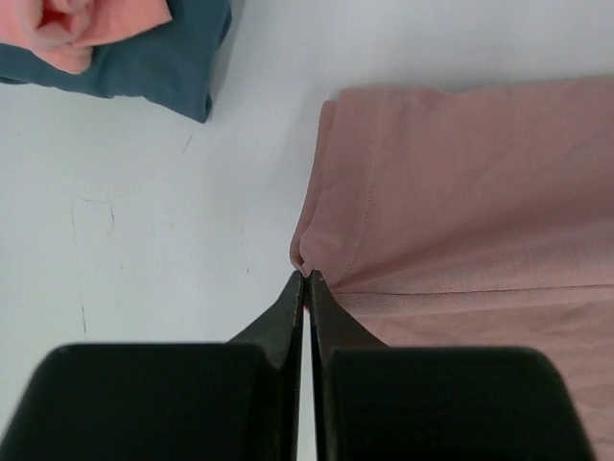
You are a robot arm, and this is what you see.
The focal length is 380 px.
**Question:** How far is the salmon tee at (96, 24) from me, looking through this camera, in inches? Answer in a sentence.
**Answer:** The salmon tee at (96, 24) is at a depth of 7.3 in.

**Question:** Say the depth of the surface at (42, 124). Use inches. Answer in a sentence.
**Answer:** The distance from the camera to the surface at (42, 124) is 11.7 in.

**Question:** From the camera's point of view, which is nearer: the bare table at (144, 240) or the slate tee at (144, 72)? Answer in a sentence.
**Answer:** Looking at the bare table at (144, 240) and the slate tee at (144, 72), what sits nearer the lens is the slate tee.

